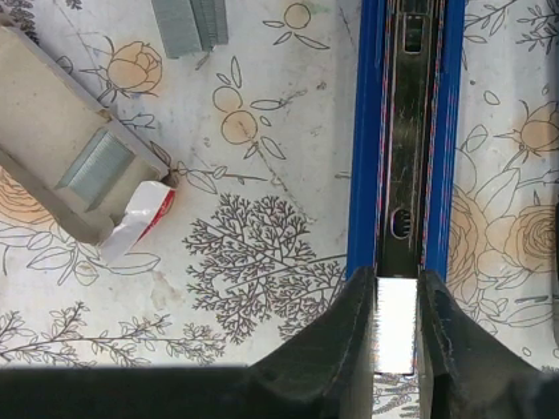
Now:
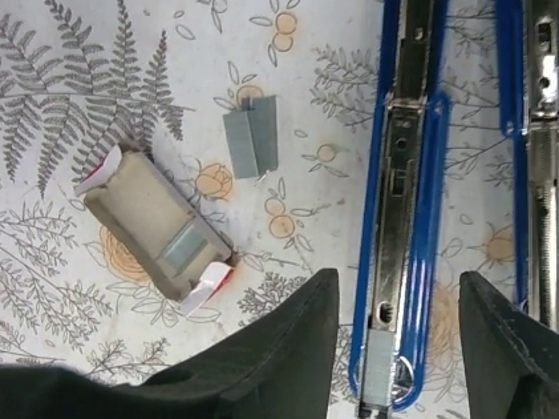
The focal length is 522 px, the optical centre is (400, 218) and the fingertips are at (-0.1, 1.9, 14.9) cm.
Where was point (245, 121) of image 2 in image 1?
out of view
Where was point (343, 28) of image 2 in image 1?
out of view
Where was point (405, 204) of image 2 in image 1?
[424, 64]
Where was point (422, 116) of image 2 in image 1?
out of view
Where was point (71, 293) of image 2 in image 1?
out of view
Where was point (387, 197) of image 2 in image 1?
[398, 55]
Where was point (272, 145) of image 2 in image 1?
[218, 7]
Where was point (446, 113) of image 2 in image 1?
out of view
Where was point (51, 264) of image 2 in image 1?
out of view
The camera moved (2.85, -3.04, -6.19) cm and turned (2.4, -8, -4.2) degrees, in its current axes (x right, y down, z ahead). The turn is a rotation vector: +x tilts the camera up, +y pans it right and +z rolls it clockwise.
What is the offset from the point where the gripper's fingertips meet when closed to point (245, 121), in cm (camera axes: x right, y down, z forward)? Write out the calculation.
Same point in image 1: out of view, so can't triangulate
Depth by eye: about 22.8 cm
Right of the camera = (x - centre x) * depth / focal length = (245 - 400) * 22.8 / 522 = -6.8 cm
Down from the camera = (y - centre y) * depth / focal length = (121 - 218) * 22.8 / 522 = -4.2 cm
From the fingertips = (right, down, depth) - fingertips = (-6.8, -4.2, 22.8) - (-0.1, 1.9, 14.9) = (-6.7, -6.1, 7.9) cm
Would closing now pinch that exact spot? no
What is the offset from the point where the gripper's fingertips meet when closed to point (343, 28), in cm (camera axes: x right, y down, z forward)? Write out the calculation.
Same point in image 1: out of view, so can't triangulate
Depth by eye: about 22.2 cm
Right of the camera = (x - centre x) * depth / focal length = (343 - 400) * 22.2 / 522 = -2.4 cm
Down from the camera = (y - centre y) * depth / focal length = (28 - 218) * 22.2 / 522 = -8.1 cm
From the fingertips = (right, down, depth) - fingertips = (-2.4, -8.1, 22.2) - (-0.1, 1.9, 14.9) = (-2.3, -10.0, 7.3) cm
Would closing now pinch that exact spot? no
